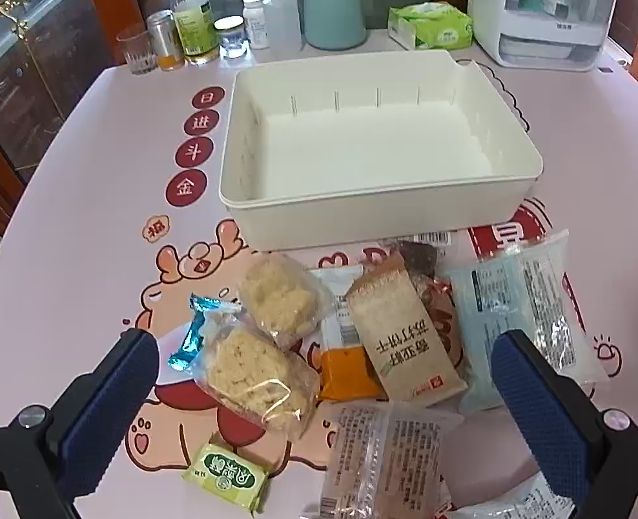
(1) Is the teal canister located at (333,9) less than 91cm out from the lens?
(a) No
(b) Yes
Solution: (b) Yes
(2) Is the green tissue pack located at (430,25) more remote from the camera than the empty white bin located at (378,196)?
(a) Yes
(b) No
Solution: (a) Yes
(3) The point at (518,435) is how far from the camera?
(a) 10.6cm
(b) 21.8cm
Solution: (b) 21.8cm
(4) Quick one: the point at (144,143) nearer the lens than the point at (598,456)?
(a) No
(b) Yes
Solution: (a) No
